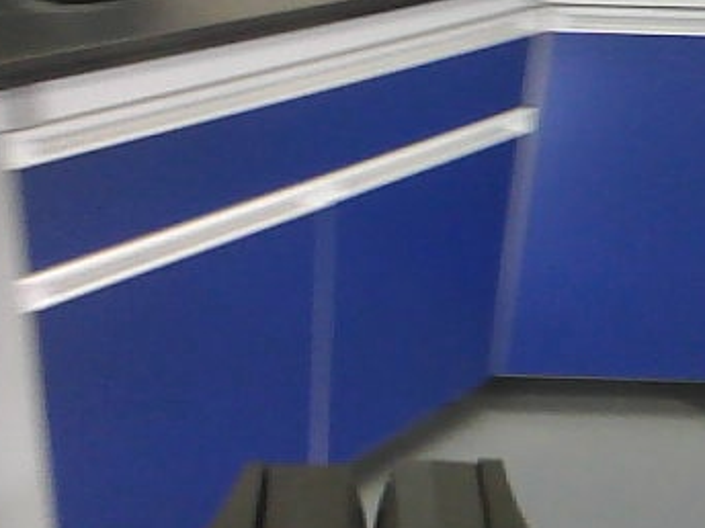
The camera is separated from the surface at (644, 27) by 1.34 meters.
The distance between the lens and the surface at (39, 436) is 1.00 meters.
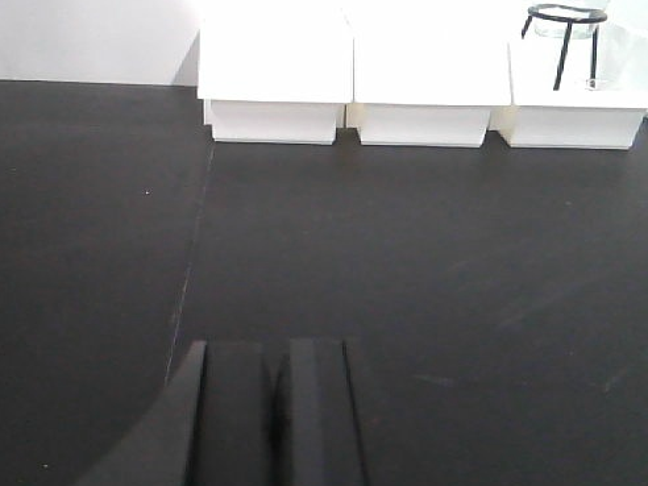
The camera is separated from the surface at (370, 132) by 0.67 meters.
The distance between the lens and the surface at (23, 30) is 0.77 meters.
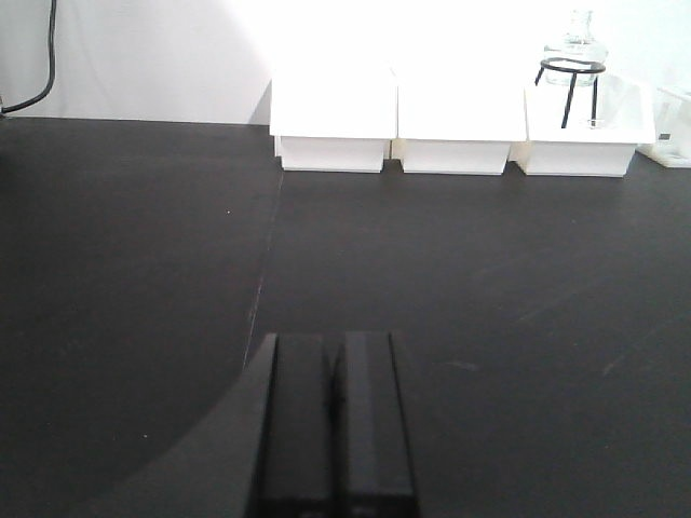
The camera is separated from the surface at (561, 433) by 0.31 meters.
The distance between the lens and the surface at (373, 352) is 0.10 meters.
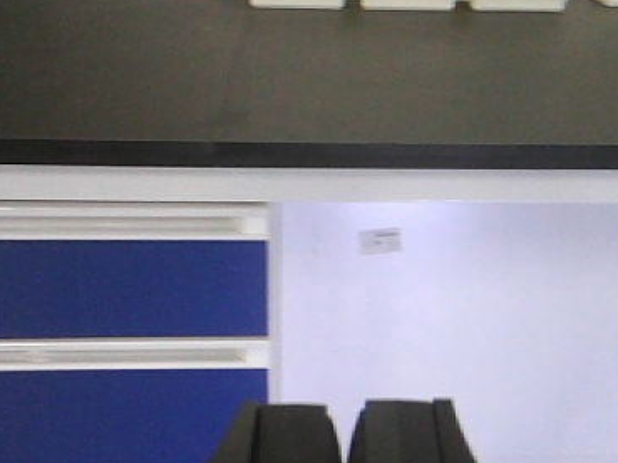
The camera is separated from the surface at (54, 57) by 0.90 meters.
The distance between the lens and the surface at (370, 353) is 1.22 meters.
